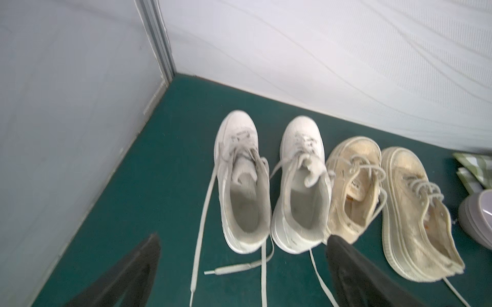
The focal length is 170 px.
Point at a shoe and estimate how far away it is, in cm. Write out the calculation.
Position in the image: (354, 159)
Edge pixels: (354, 137), (358, 238)
Size in pixels = √((358 − 354)² + (238 − 137)²) = 101 px
True size ≈ 20.2 cm
Depth = focal length × true size / size in pixels = 170 × 20.2 / 101 = 34.0 cm
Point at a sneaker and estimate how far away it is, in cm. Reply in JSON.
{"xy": [421, 253], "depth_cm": 27.1}
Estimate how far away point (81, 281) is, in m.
0.28
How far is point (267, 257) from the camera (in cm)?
31.6
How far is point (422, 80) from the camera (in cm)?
35.2
